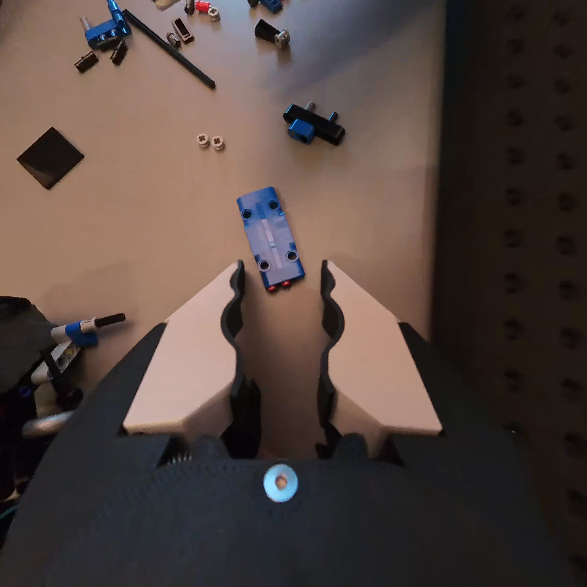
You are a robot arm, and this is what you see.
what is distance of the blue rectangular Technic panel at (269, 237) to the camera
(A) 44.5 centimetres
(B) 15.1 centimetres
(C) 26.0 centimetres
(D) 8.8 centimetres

B

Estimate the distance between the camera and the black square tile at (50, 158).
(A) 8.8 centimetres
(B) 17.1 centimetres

B

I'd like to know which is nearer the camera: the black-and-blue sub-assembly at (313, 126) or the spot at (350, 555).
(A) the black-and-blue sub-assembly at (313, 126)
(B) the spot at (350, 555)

B

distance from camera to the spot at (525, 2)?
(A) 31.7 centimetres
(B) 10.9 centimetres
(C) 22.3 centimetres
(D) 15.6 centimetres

D

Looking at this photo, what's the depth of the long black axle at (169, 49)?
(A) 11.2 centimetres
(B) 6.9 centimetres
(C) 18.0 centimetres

C

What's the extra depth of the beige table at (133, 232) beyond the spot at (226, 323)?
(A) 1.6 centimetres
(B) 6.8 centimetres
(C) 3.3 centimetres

B

